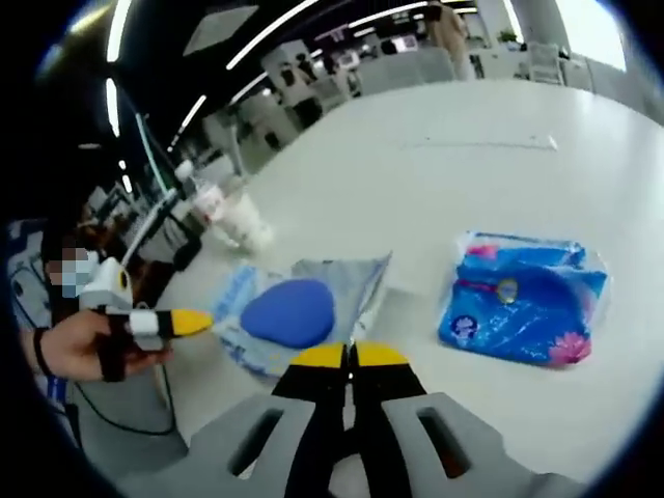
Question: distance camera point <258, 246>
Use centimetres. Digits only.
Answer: 31.8

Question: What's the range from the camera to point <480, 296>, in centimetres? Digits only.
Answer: 13.6

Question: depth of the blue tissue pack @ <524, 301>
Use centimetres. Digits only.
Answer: 11.5

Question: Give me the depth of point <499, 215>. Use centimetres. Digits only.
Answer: 18.2

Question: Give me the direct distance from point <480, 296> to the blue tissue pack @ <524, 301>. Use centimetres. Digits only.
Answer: 3.7

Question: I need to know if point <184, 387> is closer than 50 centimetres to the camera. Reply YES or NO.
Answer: YES.

